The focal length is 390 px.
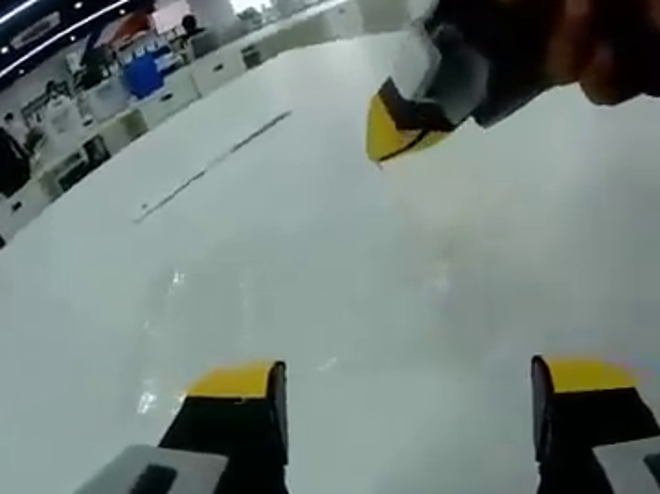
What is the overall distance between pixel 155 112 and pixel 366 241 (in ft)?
6.84

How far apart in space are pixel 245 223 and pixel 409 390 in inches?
9.49

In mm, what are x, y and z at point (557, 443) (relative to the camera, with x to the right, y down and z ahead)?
(46, 45, 66)

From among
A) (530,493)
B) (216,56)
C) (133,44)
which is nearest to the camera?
(530,493)

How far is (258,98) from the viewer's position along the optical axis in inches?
30.27

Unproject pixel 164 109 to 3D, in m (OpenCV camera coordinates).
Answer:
(-0.967, -0.723, 1.962)

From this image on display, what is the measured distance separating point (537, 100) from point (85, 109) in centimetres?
232.5

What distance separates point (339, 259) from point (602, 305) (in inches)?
6.86

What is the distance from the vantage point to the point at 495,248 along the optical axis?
22.5cm

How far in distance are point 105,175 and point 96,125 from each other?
140.0 cm

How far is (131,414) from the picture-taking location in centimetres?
23.1

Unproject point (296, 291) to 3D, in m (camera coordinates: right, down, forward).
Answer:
(-0.023, 0.031, 0.269)

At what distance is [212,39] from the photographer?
3316mm

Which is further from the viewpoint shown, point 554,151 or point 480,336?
point 554,151

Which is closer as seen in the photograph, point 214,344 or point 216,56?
point 214,344

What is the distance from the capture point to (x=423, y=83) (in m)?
0.16

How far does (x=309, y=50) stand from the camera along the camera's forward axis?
1.05m

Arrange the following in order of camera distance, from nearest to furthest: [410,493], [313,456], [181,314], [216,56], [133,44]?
[410,493] < [313,456] < [181,314] < [216,56] < [133,44]

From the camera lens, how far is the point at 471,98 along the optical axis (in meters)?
0.16

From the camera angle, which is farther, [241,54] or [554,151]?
[241,54]

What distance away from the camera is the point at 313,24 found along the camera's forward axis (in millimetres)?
2484

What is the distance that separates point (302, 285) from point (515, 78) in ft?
0.62

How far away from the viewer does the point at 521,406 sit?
14.8 centimetres
